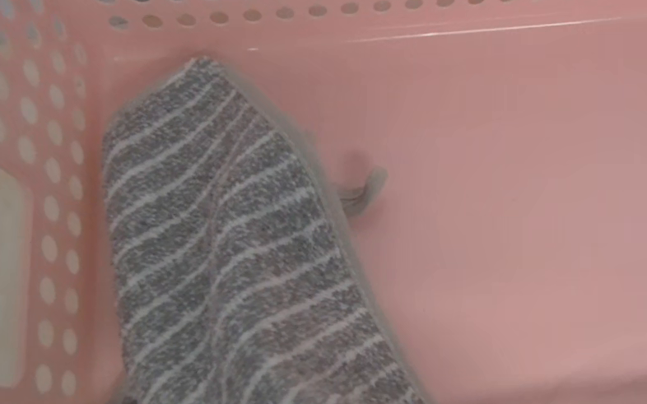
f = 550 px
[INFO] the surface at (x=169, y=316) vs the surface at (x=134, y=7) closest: The surface at (x=169, y=316).
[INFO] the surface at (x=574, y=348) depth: 21.7 centimeters.
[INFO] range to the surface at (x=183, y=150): 23.5 centimeters.
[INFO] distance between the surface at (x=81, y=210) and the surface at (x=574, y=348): 21.0 centimeters.
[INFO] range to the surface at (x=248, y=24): 25.5 centimeters.
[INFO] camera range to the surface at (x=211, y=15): 25.0 centimeters.
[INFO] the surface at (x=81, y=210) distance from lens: 23.8 centimeters.
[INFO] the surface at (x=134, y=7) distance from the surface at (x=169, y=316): 12.3 centimeters.
